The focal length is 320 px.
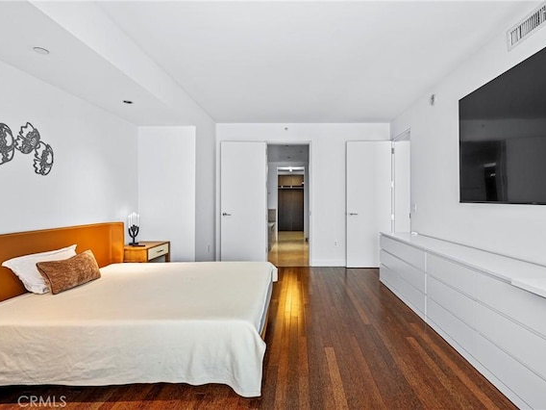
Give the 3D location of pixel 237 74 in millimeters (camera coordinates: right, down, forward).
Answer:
(-395, -1473, 3583)

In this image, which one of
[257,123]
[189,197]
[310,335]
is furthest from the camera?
[257,123]

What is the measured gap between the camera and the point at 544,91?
204 centimetres

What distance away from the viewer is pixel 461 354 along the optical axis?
7.97ft

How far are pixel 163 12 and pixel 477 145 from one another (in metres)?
2.87

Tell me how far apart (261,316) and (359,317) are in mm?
1410

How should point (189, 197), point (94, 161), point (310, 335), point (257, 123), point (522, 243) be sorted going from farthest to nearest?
point (257, 123) → point (189, 197) → point (94, 161) → point (310, 335) → point (522, 243)

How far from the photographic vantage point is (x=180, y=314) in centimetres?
200

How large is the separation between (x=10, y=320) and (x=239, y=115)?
4195mm

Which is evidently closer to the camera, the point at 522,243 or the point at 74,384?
the point at 74,384

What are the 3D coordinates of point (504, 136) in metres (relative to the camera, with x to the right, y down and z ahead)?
(1.84, -0.55, 2.46)

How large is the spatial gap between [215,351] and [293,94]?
3391 mm

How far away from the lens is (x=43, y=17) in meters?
1.92

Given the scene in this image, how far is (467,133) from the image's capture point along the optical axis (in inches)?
118

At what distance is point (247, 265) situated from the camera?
338 centimetres

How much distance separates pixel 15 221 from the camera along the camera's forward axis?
263cm

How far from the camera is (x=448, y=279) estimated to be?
104 inches

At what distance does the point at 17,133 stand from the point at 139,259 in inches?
73.0

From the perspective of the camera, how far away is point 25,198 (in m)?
2.73

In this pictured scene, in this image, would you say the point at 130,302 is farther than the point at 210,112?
No

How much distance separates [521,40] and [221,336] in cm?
301

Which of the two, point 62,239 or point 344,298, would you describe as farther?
point 344,298

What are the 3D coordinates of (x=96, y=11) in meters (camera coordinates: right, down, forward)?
(-1.28, -1.41, 2.33)
